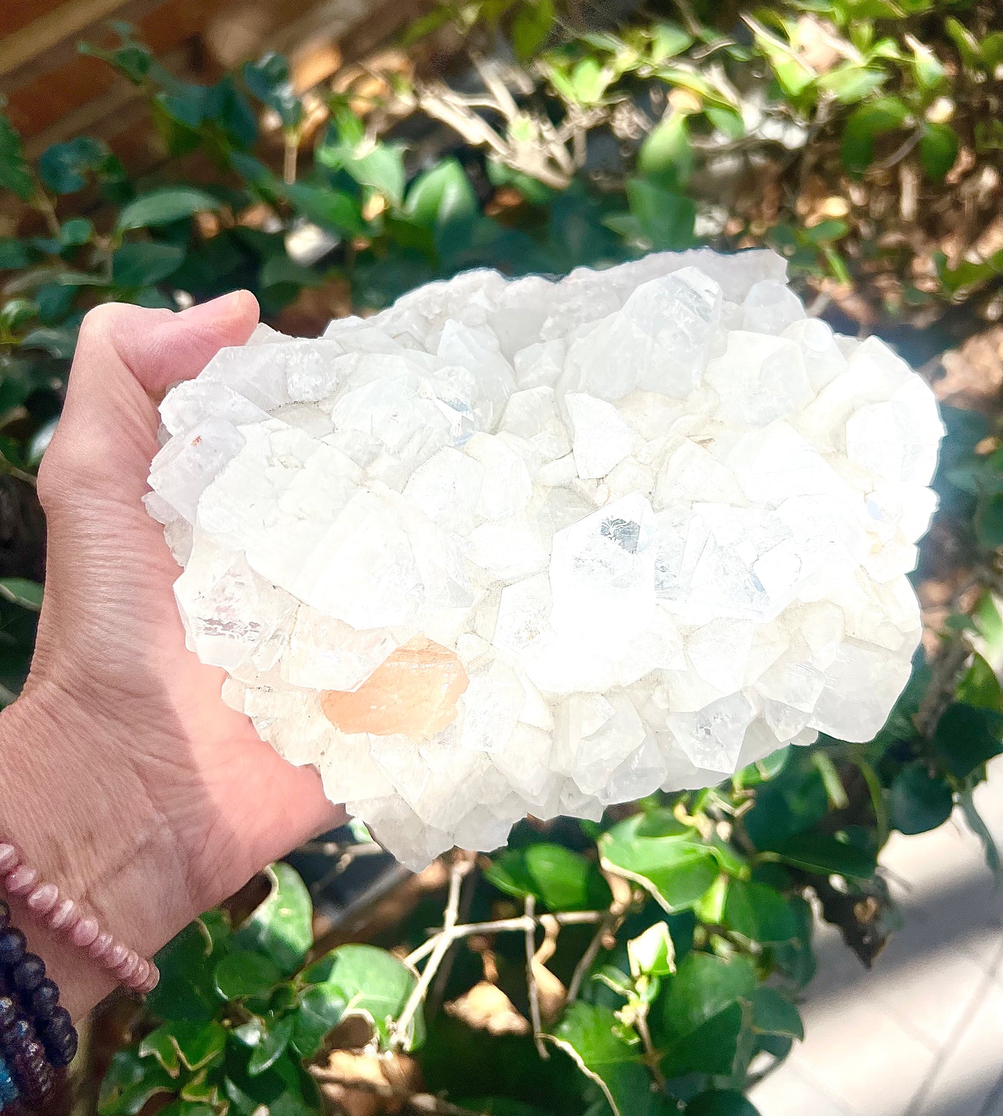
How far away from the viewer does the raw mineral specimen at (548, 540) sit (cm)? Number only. 30.1
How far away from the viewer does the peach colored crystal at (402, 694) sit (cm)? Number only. 29.7
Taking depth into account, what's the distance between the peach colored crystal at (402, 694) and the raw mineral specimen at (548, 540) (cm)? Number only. 4.7
